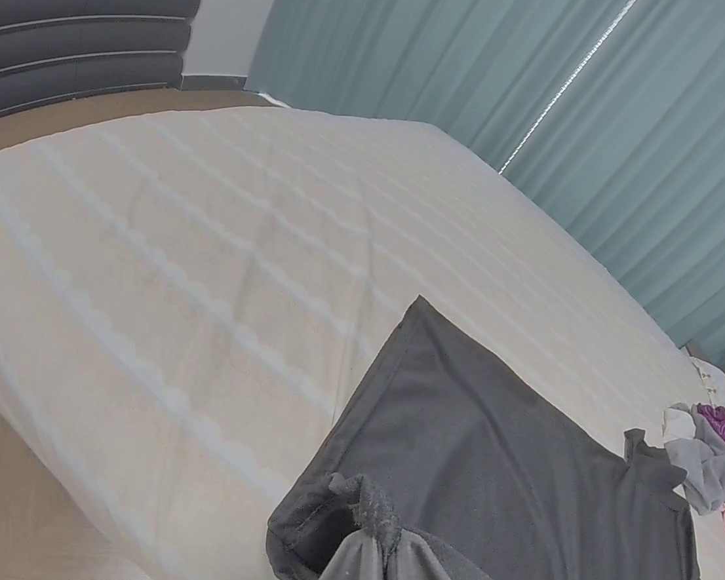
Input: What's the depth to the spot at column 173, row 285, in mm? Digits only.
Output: 268
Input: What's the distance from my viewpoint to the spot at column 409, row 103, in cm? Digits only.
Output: 169.6
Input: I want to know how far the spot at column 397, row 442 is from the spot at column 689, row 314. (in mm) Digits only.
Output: 1953
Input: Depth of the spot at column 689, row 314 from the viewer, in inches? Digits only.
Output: 51.3
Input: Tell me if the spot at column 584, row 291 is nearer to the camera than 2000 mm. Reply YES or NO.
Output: YES
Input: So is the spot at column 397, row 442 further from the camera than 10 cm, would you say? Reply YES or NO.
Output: YES
